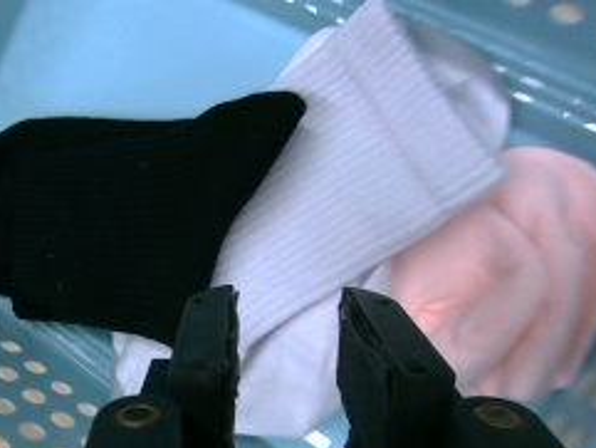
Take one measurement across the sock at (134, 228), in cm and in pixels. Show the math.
True size ≈ 8.6 cm
Edge pixels: (121, 121), (147, 335)
Size in pixels = sqrt((147 - 121)^2 + (335 - 121)^2) = 216 px
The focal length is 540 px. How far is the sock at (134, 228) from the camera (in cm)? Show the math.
Distance = focal length * true size / size in pixels = 540 * 8.6 / 216 = 21.5 cm
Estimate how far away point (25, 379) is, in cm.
20.7
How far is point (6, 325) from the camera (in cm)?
23.5
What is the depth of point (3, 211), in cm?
23.7
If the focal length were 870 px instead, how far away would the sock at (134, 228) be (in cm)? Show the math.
Distance = focal length * true size / size in pixels = 870 * 8.6 / 216 = 34.6 cm
